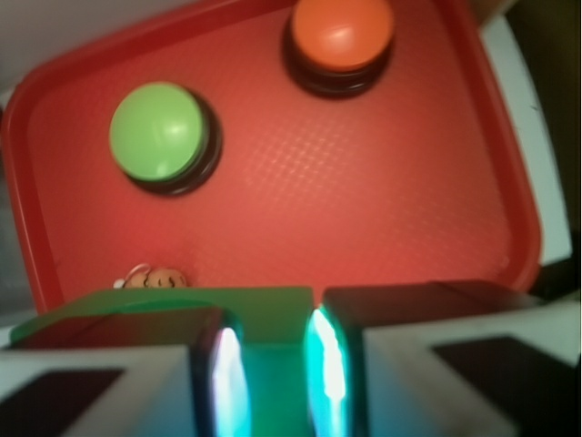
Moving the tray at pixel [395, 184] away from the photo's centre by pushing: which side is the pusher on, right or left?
left

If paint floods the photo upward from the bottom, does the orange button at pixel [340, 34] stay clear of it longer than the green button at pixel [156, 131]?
yes

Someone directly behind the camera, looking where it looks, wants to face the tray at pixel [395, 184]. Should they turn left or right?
right

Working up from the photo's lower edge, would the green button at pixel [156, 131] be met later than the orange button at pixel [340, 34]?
no

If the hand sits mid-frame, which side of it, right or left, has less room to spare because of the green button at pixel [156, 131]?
left

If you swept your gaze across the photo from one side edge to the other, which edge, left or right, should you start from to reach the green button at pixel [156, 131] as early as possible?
left

